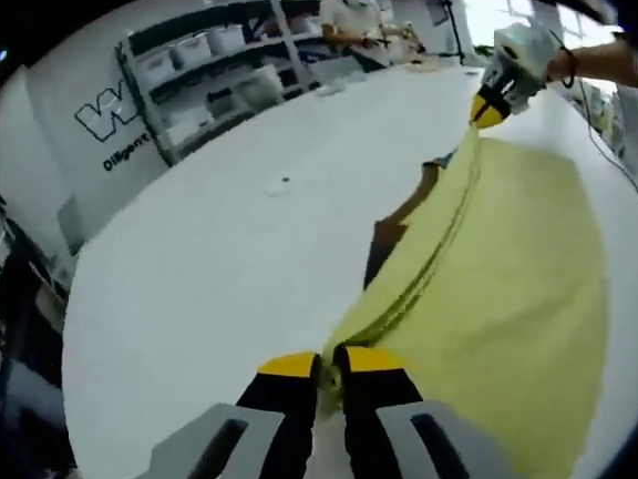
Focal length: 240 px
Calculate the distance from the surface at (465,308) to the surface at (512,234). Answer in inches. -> 3.2
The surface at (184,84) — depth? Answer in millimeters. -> 1729
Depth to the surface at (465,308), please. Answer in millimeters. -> 114
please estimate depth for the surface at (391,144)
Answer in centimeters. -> 31.6
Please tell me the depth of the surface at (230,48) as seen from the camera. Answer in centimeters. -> 141.9
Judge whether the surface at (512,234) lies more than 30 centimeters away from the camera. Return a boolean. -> False
